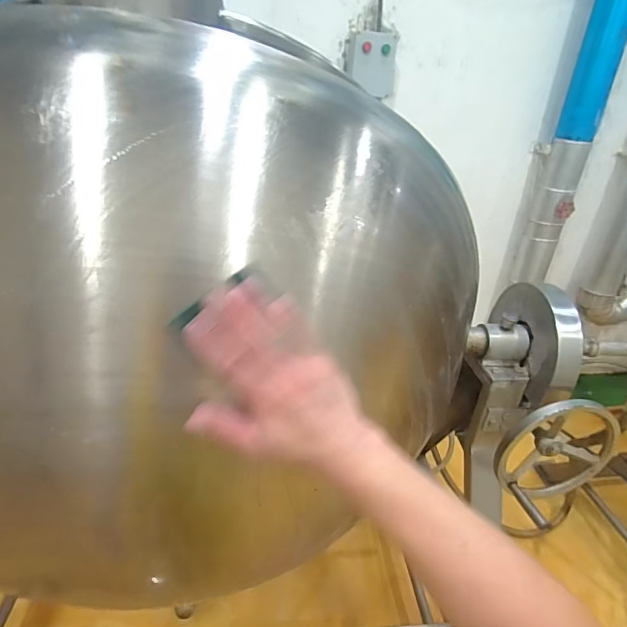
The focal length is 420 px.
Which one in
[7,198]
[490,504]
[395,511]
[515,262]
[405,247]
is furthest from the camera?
[515,262]

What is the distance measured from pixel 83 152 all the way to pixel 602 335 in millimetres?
2577

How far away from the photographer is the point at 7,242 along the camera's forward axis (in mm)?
471

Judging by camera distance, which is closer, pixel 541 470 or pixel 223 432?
pixel 223 432

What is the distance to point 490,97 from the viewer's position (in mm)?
1597

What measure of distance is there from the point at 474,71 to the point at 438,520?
5.465 feet

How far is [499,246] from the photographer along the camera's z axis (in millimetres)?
1916

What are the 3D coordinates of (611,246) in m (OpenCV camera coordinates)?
(1.310, -0.294, 1.867)

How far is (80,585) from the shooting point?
690 mm

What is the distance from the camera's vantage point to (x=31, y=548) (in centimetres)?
60.5

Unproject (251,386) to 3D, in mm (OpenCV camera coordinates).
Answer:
(-52, 60, 352)

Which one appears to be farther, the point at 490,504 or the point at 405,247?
the point at 490,504

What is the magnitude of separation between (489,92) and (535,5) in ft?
0.920

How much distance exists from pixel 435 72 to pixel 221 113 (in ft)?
3.938

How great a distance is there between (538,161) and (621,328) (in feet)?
3.765

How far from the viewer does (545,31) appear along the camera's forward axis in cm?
147.4

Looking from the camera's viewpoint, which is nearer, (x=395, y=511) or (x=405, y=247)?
(x=395, y=511)

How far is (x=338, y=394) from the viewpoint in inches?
15.00

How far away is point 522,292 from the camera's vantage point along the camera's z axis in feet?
2.908

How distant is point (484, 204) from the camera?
1.814 metres

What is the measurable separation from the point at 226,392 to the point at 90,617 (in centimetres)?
147.7

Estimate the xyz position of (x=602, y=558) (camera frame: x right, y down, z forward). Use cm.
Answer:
(113.6, 96.0, 166.6)

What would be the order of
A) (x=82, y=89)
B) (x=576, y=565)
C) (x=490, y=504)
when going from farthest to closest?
1. (x=576, y=565)
2. (x=490, y=504)
3. (x=82, y=89)
